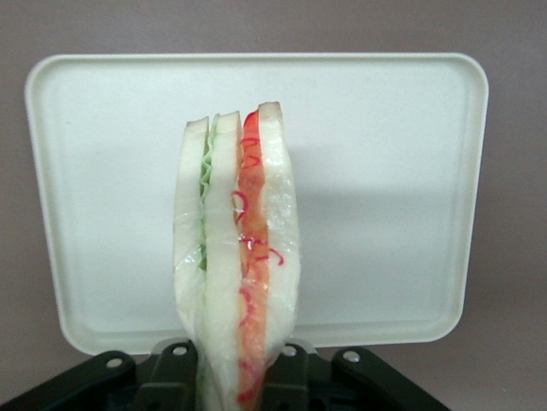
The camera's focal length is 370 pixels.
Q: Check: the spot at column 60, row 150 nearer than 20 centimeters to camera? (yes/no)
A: no
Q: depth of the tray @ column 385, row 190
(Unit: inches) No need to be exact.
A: 13 inches
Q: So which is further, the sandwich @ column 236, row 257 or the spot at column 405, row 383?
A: the sandwich @ column 236, row 257
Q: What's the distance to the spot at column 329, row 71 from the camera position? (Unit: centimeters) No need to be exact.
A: 31 centimeters
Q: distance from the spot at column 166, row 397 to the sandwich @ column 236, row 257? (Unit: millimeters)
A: 47 millimeters
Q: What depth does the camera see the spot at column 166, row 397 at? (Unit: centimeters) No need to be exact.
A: 9 centimeters
